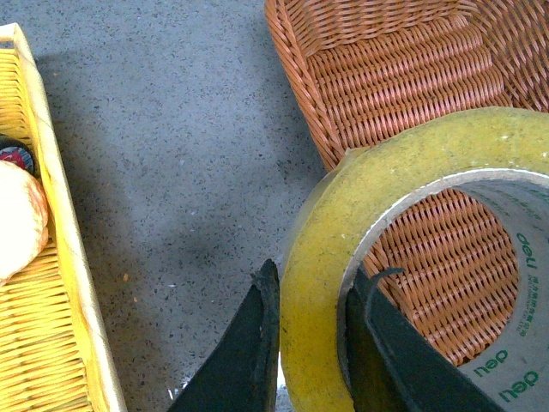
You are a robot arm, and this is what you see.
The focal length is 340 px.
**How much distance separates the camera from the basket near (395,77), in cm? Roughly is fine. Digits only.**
30

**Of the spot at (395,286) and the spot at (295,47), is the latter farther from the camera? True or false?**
true

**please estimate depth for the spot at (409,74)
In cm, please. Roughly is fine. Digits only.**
30

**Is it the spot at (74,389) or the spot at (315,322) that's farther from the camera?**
spot at (74,389)

